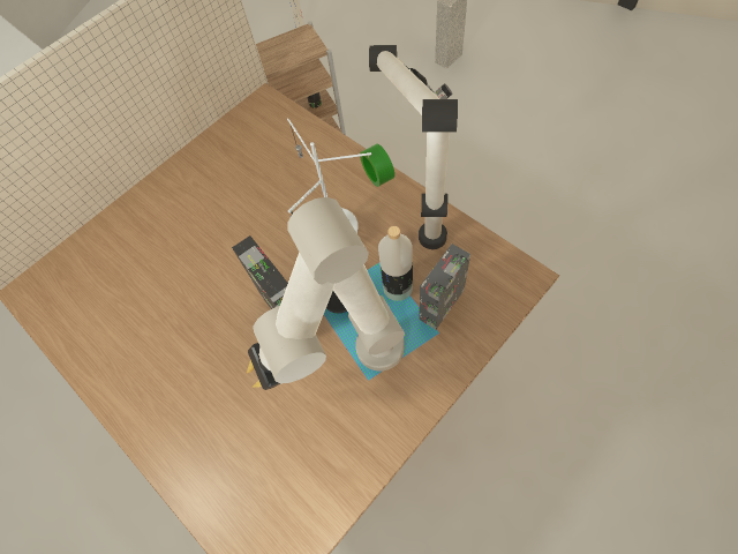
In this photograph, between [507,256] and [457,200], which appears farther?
[457,200]

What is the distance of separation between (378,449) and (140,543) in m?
1.35

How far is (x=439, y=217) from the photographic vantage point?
148.3 cm

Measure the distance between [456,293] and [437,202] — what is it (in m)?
0.26

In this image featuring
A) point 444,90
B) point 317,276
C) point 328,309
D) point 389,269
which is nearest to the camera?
point 317,276

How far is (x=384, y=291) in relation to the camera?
60.20 inches

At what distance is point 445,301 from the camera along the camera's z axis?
1383 millimetres

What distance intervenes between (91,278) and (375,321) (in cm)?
101.3

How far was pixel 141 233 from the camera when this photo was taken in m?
1.72

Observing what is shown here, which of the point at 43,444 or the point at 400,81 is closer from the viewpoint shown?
the point at 400,81

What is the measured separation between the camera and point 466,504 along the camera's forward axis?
6.723ft

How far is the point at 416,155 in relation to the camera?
9.443ft

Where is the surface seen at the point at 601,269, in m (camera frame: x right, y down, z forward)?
(1.103, -0.036, 2.469)

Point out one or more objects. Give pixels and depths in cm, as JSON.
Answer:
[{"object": "bottle", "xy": [396, 264], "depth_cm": 133.4}, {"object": "box", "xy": [443, 286], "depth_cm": 129.8}]

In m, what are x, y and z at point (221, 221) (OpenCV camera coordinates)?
(-0.484, -0.184, 1.714)

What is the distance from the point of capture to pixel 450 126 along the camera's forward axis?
3.510ft

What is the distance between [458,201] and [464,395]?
1.02 meters

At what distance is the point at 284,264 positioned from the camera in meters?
1.62
